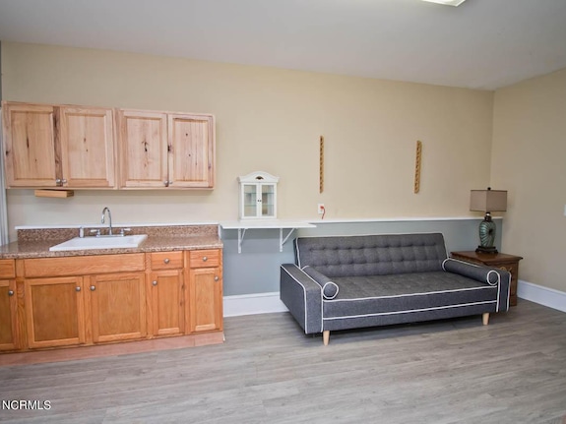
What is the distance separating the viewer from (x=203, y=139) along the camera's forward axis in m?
2.92

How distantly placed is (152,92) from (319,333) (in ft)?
9.41

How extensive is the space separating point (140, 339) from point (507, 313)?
12.5ft

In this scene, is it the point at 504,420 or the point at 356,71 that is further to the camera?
the point at 356,71

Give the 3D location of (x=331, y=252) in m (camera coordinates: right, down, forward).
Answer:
(0.53, 0.45, 3.45)

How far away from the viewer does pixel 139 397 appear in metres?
2.03

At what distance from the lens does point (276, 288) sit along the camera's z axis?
349 centimetres

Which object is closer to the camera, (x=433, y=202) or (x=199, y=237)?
(x=199, y=237)

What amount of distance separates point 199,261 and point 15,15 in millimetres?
2381

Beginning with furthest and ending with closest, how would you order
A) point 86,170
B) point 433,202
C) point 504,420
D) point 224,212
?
point 433,202, point 224,212, point 86,170, point 504,420

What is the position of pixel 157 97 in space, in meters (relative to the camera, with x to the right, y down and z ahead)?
(-1.27, -1.15, 3.10)

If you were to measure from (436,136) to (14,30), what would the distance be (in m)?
4.51

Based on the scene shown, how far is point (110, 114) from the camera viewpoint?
8.83ft

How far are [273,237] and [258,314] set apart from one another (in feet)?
2.81

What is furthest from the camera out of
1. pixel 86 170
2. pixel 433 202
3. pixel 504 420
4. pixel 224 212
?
pixel 433 202

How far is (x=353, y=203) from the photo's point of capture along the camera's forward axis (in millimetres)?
3755

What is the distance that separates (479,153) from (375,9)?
286cm

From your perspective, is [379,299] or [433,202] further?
[433,202]

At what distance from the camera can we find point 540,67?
11.4 feet

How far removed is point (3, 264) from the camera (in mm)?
2284

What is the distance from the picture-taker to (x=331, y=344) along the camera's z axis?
2.78 metres

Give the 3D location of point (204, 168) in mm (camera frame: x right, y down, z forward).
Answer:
(-748, -410, 2934)

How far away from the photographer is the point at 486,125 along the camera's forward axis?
427 cm
